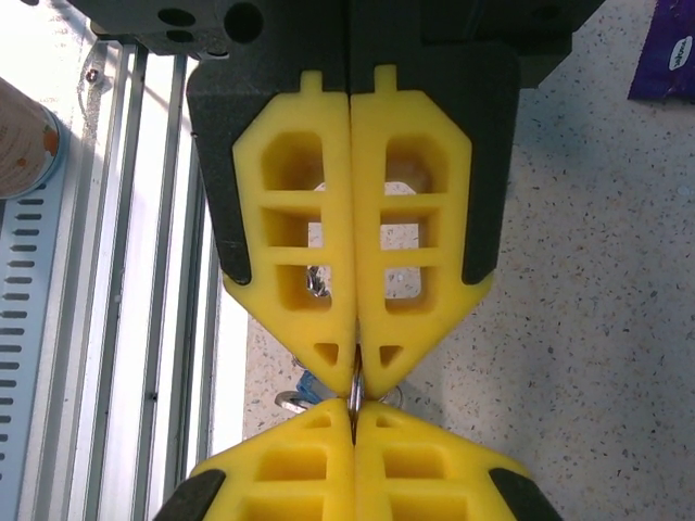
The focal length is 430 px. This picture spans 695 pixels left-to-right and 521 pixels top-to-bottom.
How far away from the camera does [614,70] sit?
291mm

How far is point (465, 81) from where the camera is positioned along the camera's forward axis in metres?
0.07

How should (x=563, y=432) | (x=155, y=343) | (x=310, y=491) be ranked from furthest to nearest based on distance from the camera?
(x=155, y=343), (x=563, y=432), (x=310, y=491)

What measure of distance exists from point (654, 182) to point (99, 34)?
400 mm

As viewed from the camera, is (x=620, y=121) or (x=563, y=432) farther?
(x=620, y=121)

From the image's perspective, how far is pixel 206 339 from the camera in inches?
10.74

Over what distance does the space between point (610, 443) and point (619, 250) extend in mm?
118

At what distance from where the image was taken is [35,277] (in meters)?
0.28

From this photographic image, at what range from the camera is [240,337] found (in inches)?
10.69

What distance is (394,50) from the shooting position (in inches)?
2.52

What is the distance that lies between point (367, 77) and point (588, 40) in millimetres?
311

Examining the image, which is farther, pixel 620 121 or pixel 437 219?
pixel 620 121

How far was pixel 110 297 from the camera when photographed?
0.28 m

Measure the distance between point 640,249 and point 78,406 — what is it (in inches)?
14.53

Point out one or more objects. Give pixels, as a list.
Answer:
- keyring [356, 389]

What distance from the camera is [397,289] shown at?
0.889ft

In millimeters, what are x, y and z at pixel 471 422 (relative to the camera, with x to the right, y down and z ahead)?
(74, 95, 254)

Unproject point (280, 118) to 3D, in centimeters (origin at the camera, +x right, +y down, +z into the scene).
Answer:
(-1.1, -2.4, 7.0)
